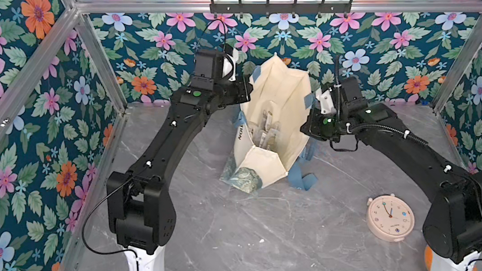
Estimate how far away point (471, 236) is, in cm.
51.9
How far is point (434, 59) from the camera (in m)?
1.112
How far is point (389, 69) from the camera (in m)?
1.151
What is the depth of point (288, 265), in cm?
86.9
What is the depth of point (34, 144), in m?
0.833
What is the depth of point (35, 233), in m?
0.835
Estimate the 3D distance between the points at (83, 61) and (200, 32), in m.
0.375
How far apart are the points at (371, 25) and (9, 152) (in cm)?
101.9
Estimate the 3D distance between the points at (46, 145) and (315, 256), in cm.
77.5
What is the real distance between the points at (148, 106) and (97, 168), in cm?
28.7
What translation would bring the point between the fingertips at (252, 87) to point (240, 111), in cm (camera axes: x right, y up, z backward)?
-2.8, -7.0, 5.9
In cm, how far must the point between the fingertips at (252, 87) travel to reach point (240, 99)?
10.4
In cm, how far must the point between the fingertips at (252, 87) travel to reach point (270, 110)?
23.1
